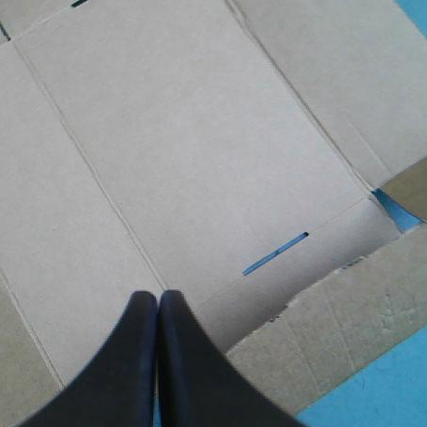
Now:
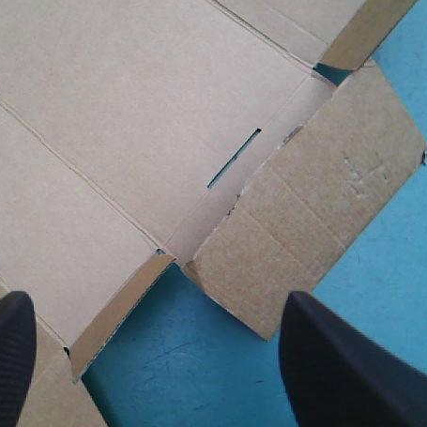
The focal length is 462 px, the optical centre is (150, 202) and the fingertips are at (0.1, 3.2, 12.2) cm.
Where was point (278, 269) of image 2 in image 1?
[293, 379]
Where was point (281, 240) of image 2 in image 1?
[306, 354]
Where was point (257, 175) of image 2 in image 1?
[309, 292]
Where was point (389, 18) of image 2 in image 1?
out of view
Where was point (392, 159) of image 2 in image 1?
[424, 304]
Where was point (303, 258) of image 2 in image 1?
[318, 374]
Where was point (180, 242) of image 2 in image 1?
[202, 318]
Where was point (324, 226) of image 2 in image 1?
[346, 350]
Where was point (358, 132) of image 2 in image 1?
[405, 275]
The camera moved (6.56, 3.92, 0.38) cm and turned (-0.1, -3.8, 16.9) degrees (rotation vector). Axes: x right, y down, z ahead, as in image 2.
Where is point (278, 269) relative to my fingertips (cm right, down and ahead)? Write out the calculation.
Match in image 1: (293, 379)
Lens distortion: small
Corrected for the turn = (293, 379) rotated by (0.1, 3.8, -16.9) degrees = (374, 328)
Disparity in x = 374 - 278 = 96 px
Pixels from centre = 374 - 150 = 224 px
Depth = (focal length * move right - pixels from centre * move ahead) / disparity = (462 * 6.56 - 224 * 0.38) / 96 = (3030.72 - 85.12) / 96 = 2945.6 / 96 = 30.7 cm
Right of the camera = (x - centre x) * depth / focal length = (278 - 150) * 30.7 / 462 = 8.5 cm
Down from the camera = (y - centre y) * depth / focal length = (269 - 202) * 30.7 / 462 = 4.5 cm
From the fingertips = (right, down, depth) - fingertips = (8.5, 4.5, 30.7) - (0.1, 3.2, 12.2) = (8.4, 1.3, 18.5) cm
If I closed now, would that point be between the fingertips? no
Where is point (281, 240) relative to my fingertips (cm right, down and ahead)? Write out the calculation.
Match in image 1: (306, 354)
Lens distortion: small
Corrected for the turn = (306, 354) rotated by (0.1, 3.8, -16.9) degrees = (379, 299)
Disparity in x = 379 - 281 = 98 px
Pixels from centre = 379 - 150 = 229 px
Depth = (focal length * move right - pixels from centre * move ahead) / disparity = (462 * 6.56 - 229 * 0.38) / 98 = (3030.72 - 87.02) / 98 = 2943.7 / 98 = 30.0 cm
Right of the camera = (x - centre x) * depth / focal length = (281 - 150) * 30.0 / 462 = 8.5 cm
Down from the camera = (y - centre y) * depth / focal length = (240 - 202) * 30.0 / 462 = 2.5 cm
From the fingertips = (right, down, depth) - fingertips = (8.5, 2.5, 30.0) - (0.1, 3.2, 12.2) = (8.4, -0.7, 17.8) cm
If I closed now, would that point be between the fingertips? no
